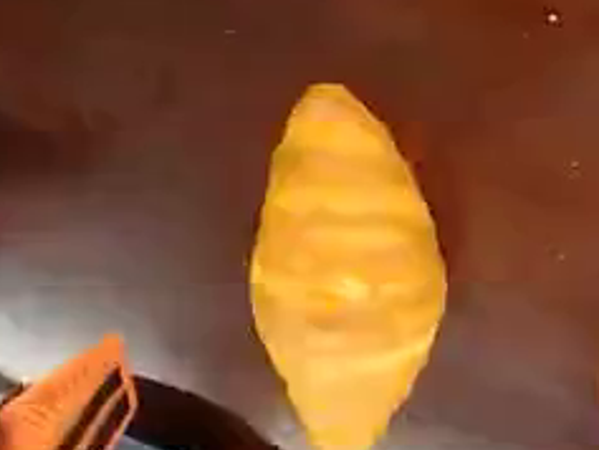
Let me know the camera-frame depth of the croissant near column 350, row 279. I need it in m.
From the viewpoint of this photo, the croissant near column 350, row 279 is 0.187 metres away.
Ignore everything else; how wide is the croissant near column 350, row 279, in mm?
Side to side, the width of the croissant near column 350, row 279 is about 63 millimetres.
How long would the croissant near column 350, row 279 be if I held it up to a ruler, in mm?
Measured along its longest side, the croissant near column 350, row 279 is about 123 millimetres.
